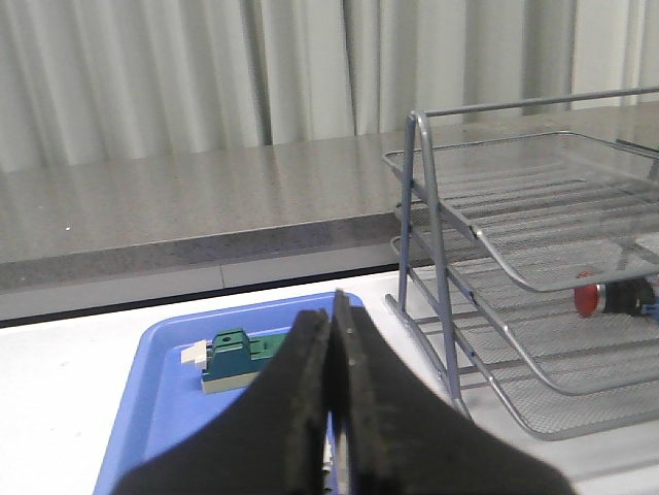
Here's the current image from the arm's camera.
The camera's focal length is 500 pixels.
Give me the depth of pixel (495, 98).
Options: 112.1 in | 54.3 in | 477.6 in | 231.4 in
54.3 in

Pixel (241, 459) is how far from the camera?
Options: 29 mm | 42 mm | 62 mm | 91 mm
62 mm

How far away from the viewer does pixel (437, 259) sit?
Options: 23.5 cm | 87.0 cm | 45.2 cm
45.2 cm

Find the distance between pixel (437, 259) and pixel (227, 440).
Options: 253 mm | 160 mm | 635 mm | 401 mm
401 mm

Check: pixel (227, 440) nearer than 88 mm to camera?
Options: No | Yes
Yes

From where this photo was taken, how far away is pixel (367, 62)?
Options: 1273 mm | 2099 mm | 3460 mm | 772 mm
1273 mm

